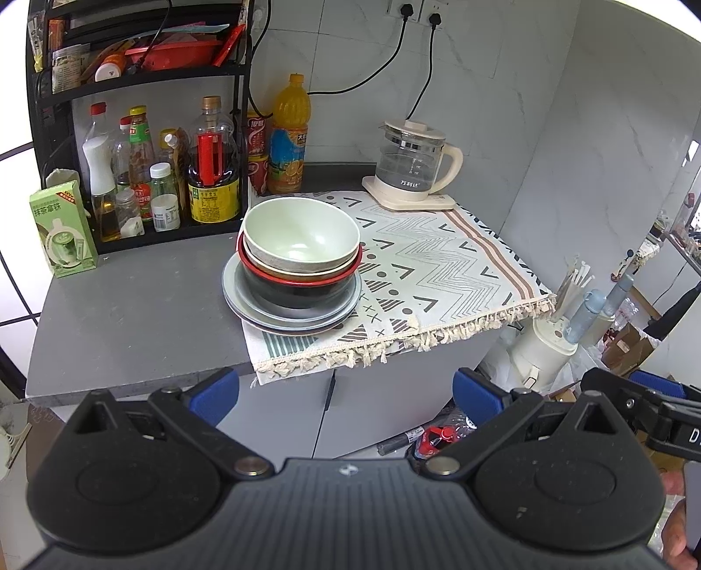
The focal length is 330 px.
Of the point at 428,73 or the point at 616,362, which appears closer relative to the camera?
the point at 428,73

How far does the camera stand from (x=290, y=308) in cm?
40.7

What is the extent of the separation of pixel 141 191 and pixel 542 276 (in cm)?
141.0

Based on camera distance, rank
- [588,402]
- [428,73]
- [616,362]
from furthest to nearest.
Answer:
[616,362] → [428,73] → [588,402]

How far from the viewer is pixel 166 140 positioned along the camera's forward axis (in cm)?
46.1

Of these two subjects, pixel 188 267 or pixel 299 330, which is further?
pixel 188 267

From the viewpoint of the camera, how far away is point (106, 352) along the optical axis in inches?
14.21

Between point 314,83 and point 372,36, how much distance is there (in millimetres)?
191

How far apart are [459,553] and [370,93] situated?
2.857 feet

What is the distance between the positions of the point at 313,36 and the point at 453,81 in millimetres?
439

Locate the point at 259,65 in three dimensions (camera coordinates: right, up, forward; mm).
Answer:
(-190, 491, 560)

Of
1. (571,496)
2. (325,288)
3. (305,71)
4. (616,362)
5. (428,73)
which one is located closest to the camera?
(571,496)

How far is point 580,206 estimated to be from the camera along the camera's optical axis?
0.966 metres

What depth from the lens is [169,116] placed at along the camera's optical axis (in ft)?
1.769

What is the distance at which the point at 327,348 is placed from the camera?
0.438 m

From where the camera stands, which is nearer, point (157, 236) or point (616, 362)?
point (157, 236)

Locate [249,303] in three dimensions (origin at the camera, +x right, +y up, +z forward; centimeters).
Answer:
(-12.7, -1.4, 40.6)

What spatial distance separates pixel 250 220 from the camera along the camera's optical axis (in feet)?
1.339

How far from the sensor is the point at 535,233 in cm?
119.7

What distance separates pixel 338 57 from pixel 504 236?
1093mm

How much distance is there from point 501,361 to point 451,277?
57.1 centimetres

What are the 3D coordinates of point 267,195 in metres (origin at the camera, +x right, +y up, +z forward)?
(-0.185, 0.226, 0.721)

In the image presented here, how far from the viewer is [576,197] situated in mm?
974
